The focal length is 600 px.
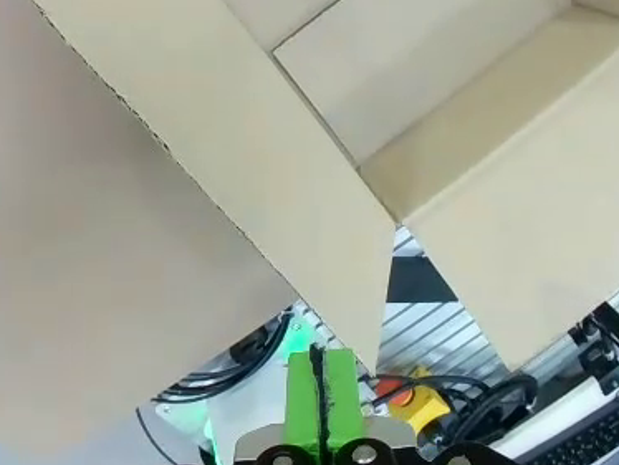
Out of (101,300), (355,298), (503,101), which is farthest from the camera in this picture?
(101,300)

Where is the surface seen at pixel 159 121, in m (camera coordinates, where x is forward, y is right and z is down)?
(0.239, -0.061, -0.046)

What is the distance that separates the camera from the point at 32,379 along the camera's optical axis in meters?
0.535

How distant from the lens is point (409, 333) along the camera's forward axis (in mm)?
800

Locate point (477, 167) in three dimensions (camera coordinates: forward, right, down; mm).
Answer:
(411, 119, -45)

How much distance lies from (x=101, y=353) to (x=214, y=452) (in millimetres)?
318

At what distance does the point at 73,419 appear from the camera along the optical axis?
570 mm

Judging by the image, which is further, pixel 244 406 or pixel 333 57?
pixel 244 406

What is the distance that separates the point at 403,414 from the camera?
78.2 cm

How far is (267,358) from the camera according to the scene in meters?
0.710

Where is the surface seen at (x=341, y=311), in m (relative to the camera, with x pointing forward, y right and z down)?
(0.311, 0.017, 0.041)

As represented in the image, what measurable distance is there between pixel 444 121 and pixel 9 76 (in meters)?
0.342

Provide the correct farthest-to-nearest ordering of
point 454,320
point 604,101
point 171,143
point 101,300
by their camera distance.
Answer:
point 454,320 → point 101,300 → point 604,101 → point 171,143

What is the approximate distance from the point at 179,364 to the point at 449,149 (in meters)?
0.322

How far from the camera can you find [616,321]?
66.2cm

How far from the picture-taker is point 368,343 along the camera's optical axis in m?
0.325

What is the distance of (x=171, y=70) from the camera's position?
0.257 m

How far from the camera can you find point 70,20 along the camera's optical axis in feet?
0.692

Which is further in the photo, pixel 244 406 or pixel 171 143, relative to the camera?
pixel 244 406

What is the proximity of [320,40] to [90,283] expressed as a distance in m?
0.283

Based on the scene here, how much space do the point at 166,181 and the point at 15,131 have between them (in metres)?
0.128

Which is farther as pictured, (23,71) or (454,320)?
(454,320)

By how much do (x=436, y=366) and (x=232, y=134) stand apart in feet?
2.135
